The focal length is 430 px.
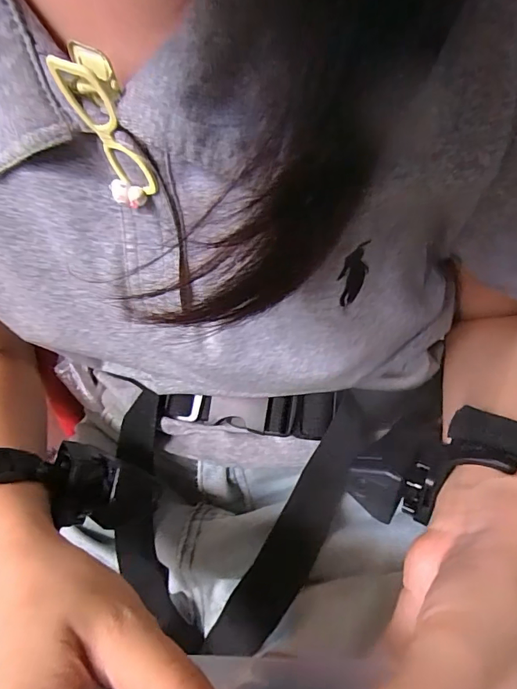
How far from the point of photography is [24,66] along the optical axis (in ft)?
0.48

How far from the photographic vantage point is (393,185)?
0.16 m

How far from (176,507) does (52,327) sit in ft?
0.44

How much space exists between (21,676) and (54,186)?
0.589 ft

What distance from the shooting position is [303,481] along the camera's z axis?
0.853ft

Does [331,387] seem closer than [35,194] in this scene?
No

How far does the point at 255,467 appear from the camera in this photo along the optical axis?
271mm

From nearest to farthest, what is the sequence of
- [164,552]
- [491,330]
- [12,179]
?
[12,179] → [164,552] → [491,330]

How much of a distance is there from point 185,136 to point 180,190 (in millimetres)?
36

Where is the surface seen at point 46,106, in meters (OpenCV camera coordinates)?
(-0.075, -0.084, 0.154)

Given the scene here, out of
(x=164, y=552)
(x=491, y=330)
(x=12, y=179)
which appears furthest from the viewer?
(x=491, y=330)

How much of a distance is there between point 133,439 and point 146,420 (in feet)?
0.05

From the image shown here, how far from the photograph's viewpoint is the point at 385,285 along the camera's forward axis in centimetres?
20.1

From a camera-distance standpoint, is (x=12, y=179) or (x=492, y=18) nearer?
(x=492, y=18)

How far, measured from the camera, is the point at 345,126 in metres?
0.15

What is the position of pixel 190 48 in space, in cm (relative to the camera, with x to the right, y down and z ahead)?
(-1.9, -8.4, 12.3)

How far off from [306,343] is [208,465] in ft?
0.34

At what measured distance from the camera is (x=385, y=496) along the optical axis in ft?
0.76

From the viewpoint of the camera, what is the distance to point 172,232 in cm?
19.3

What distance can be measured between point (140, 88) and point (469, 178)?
12.2 centimetres

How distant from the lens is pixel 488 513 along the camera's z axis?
17.9cm

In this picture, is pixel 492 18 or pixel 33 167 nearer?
pixel 492 18

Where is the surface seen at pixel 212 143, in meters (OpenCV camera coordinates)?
(-0.015, -0.067, 0.145)
